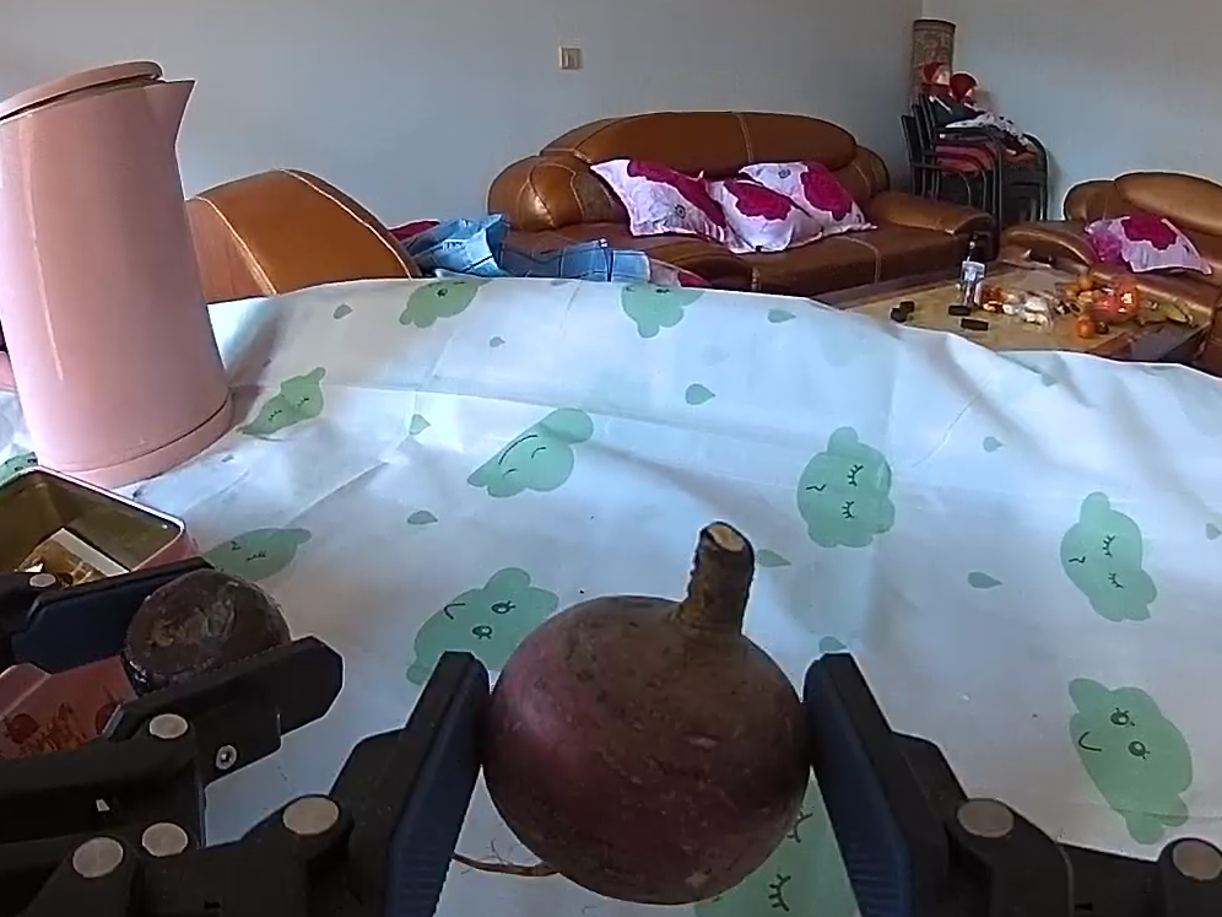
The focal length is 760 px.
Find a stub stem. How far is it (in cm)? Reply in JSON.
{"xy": [725, 562], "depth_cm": 10.1}
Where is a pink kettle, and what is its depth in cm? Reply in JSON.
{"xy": [118, 375], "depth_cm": 33.5}
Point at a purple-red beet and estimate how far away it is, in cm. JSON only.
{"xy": [643, 740], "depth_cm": 9.5}
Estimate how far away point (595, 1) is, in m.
2.590
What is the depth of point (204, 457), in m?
0.378
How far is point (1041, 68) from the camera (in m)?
3.327
